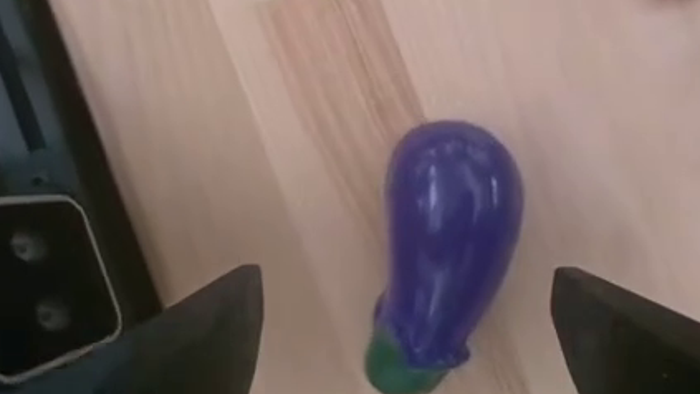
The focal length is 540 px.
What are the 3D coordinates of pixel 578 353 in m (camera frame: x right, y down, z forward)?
(0.041, 0.028, 0.095)

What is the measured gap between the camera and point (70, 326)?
14.4 centimetres

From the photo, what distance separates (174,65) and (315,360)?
0.104 meters

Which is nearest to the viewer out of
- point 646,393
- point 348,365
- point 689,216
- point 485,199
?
point 646,393

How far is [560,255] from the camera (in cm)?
15.4

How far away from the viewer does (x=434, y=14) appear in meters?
0.158

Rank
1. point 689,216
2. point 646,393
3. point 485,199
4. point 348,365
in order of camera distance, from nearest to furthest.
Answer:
point 646,393
point 485,199
point 689,216
point 348,365

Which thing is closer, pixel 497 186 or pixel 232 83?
pixel 497 186

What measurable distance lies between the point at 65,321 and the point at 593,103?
15.5 cm

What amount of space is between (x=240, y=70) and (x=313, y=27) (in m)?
0.026

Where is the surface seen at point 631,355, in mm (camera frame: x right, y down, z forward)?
(42, 24, 79)

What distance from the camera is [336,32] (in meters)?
0.164

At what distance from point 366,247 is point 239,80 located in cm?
6.5

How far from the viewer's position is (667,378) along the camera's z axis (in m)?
0.071

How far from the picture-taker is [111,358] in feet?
0.213

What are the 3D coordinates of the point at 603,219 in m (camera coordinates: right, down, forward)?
(0.072, 0.006, 0.151)

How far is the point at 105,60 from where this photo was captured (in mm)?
180

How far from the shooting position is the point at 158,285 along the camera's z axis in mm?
178

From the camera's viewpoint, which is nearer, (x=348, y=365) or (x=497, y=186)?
(x=497, y=186)

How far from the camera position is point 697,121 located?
0.146 meters

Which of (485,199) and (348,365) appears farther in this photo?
(348,365)

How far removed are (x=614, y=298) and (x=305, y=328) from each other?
104 millimetres

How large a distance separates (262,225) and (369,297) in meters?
0.040
